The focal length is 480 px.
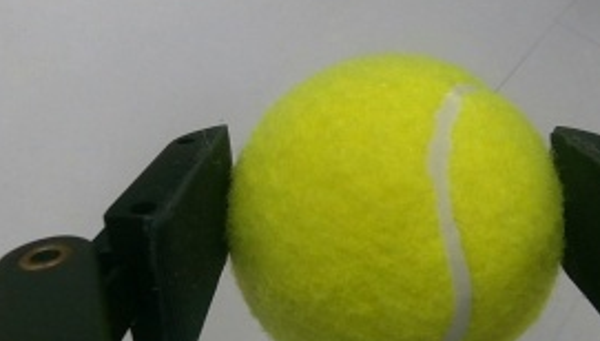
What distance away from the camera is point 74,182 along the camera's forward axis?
0.250 meters

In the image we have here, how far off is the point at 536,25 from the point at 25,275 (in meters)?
0.303

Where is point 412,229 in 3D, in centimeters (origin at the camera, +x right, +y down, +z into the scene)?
(1.9, 1.0, 8.0)

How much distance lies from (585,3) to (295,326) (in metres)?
0.308

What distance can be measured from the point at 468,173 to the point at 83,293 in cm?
6.3

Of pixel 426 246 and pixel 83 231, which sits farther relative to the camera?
pixel 83 231

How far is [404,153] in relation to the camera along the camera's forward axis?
0.270 ft

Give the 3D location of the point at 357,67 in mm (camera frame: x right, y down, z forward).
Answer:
(12, -20, 97)

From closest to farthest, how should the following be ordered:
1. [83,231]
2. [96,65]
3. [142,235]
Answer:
[142,235] → [83,231] → [96,65]

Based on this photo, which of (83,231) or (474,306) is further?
(83,231)

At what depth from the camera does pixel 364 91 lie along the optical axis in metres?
0.090

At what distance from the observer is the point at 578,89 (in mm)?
261

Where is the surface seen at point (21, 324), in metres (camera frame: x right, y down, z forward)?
(-0.035, 0.020, 0.064)

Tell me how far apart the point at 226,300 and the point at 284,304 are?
131 millimetres

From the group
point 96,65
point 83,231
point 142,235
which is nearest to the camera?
point 142,235

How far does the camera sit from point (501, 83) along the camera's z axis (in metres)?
0.266

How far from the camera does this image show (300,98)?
9.7 centimetres

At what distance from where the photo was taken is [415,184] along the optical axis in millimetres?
80

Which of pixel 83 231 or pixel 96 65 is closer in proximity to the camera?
pixel 83 231

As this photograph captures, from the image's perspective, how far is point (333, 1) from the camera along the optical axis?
1.003 ft

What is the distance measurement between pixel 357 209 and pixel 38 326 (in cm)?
4.8

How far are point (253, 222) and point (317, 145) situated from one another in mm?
20

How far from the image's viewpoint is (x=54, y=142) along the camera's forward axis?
264mm
